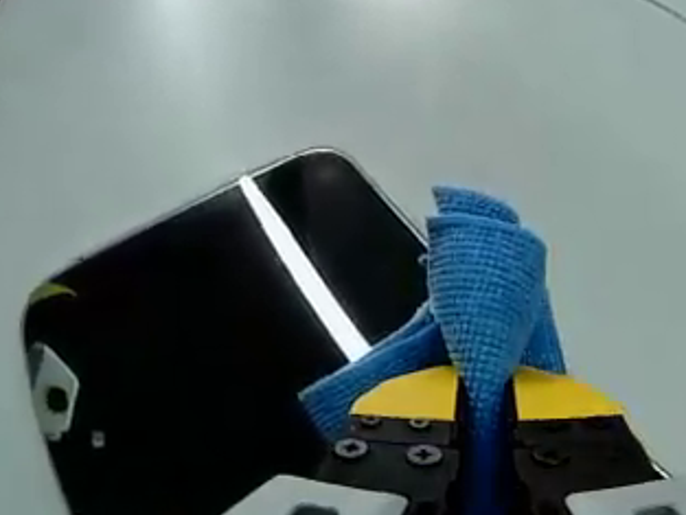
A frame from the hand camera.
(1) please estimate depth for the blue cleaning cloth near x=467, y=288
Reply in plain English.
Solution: The depth of the blue cleaning cloth near x=467, y=288 is 10.3 cm.
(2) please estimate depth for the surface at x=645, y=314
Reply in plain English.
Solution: Measured from the camera, the surface at x=645, y=314 is 13.6 cm away.
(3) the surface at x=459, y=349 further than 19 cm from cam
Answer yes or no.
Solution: no
